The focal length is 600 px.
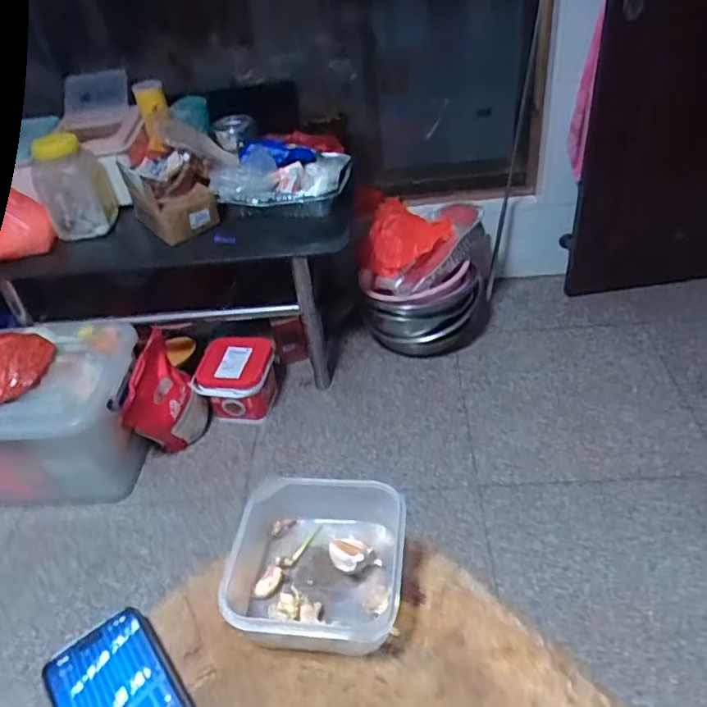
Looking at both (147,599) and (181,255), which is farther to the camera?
(181,255)

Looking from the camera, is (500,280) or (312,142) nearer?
(312,142)

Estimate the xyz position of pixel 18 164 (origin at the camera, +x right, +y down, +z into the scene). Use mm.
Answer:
(-877, -495, 1563)

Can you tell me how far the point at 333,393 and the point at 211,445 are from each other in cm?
36.9

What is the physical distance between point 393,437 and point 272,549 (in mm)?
1132

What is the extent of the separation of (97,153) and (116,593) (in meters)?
1.10

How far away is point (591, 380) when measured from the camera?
5.355 feet

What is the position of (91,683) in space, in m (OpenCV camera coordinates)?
(-0.194, 0.245, 0.443)

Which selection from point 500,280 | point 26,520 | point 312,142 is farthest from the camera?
point 500,280

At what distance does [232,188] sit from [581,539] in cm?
116.2

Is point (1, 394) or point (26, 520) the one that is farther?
point (26, 520)

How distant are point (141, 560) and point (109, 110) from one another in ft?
4.00

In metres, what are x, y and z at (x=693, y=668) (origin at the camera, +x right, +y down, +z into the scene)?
(0.635, 0.589, 1.116)

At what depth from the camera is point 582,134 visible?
1.57 metres

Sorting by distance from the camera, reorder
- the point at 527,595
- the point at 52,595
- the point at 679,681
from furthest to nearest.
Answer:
the point at 52,595 → the point at 527,595 → the point at 679,681

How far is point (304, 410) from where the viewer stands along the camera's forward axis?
5.526ft

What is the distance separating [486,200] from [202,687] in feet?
5.27

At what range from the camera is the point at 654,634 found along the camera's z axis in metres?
1.17

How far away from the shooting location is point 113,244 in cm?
157.2

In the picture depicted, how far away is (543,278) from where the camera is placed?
1.92m

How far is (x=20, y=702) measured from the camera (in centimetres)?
120.1

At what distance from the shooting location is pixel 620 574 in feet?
4.15

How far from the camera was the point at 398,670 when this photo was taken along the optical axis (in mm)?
439
